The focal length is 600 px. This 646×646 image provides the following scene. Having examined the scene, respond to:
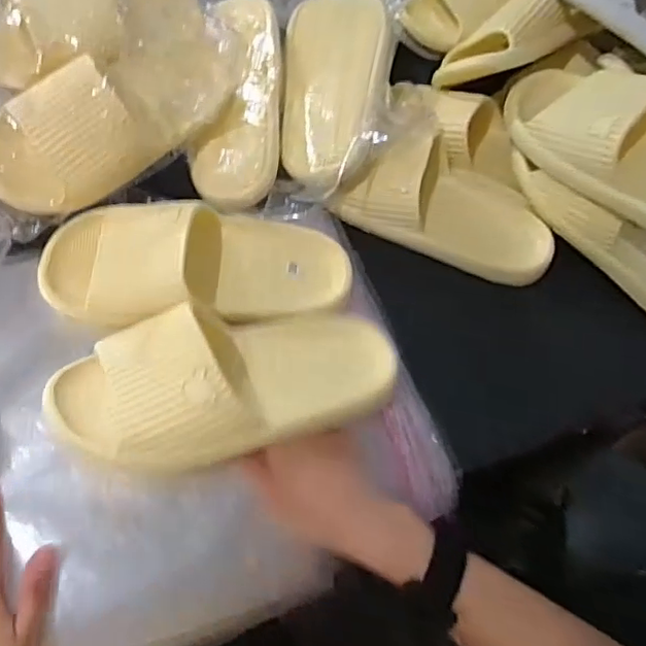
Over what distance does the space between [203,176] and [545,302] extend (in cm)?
36.0

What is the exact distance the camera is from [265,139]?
0.552m

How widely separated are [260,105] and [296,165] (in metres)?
0.076

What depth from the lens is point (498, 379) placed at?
667mm

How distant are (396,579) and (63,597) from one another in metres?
0.214

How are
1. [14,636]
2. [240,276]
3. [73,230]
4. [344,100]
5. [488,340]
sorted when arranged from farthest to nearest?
[488,340] → [344,100] → [240,276] → [73,230] → [14,636]

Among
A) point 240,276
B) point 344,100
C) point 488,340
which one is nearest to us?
point 240,276

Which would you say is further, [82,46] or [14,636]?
[82,46]

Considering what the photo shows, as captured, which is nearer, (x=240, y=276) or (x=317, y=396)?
(x=317, y=396)

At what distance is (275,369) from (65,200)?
22.2cm

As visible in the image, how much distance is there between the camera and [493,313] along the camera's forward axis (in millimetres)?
636

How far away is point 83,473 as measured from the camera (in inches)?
16.52

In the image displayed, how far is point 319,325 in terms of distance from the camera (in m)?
0.477

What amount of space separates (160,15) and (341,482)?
0.463m

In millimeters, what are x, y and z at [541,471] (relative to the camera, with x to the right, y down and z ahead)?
(281, 195, 921)

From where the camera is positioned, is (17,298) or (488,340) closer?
(17,298)

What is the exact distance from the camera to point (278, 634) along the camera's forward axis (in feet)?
1.941

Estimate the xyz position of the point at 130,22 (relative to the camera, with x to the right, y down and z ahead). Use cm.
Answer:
(-18.7, -29.5, 53.6)

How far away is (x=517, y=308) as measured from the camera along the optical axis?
64.3cm

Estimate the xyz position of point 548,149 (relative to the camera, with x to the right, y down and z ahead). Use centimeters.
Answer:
(20.3, -16.7, 60.9)

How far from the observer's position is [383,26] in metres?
0.621

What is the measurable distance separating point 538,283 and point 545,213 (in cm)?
7.1

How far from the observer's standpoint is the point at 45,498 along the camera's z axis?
40.8 centimetres
